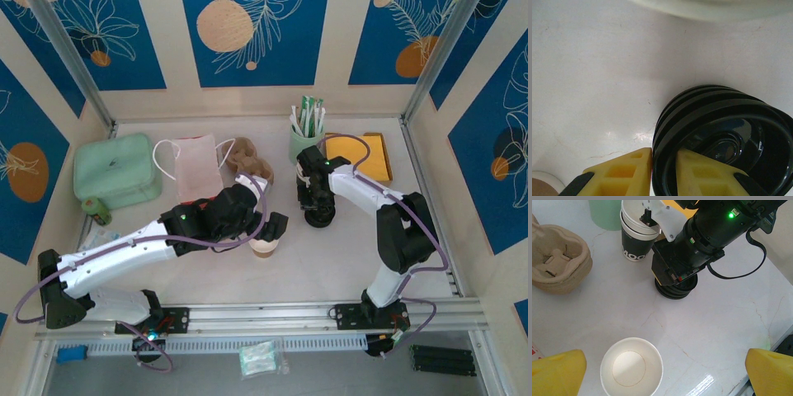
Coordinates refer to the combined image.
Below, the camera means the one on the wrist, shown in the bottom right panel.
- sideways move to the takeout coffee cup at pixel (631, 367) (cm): left 6.1
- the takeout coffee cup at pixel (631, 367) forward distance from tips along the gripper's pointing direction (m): 0.148
